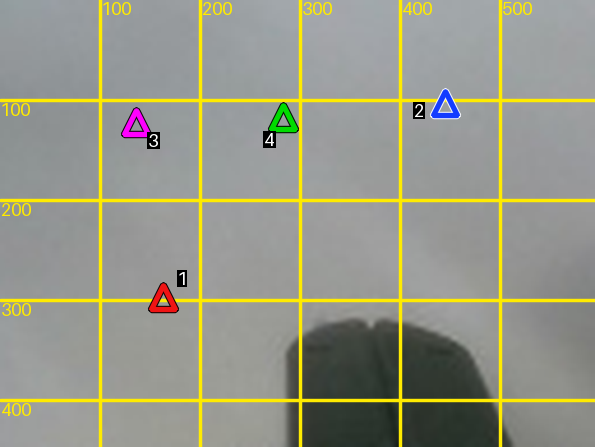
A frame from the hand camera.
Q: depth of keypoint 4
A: around 317 millimeters
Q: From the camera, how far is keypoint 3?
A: around 330 millimeters
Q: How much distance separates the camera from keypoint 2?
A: around 306 millimeters
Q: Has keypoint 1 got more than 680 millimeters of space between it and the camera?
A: no
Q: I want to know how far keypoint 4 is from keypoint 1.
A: around 73 millimeters
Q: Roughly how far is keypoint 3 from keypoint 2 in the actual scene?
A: around 99 millimeters
